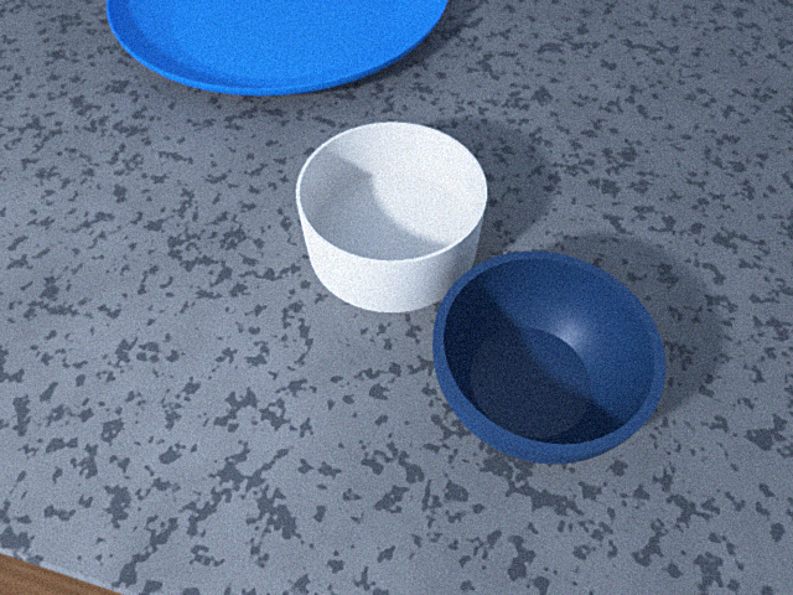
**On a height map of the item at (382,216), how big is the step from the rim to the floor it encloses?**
Approx. 3.6 centimeters

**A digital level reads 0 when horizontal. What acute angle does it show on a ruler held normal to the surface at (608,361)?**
Approx. 35 degrees

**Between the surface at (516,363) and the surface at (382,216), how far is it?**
Approx. 11.0 centimeters

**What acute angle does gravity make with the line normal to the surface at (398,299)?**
Approx. 89 degrees

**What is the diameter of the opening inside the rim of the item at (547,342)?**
Approx. 8.5 centimeters

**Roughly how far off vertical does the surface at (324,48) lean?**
Approx. 90 degrees

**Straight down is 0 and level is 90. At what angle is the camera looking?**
Approx. 33 degrees

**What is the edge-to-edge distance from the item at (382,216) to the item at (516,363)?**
Approx. 1.4 centimeters

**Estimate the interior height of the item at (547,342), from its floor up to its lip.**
Approx. 3.6 centimeters

